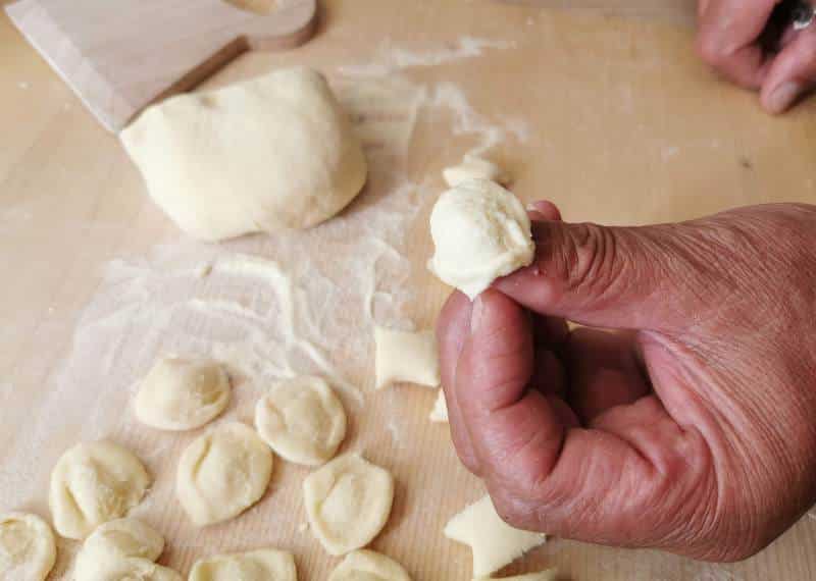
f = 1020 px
Input: I'm curious how long the dough ball near x=250, y=156 is.
Output: Around 95 millimetres.
Input: Could you estimate how far the dough ball near x=250, y=156 is from the camera?
Output: Around 424 millimetres.
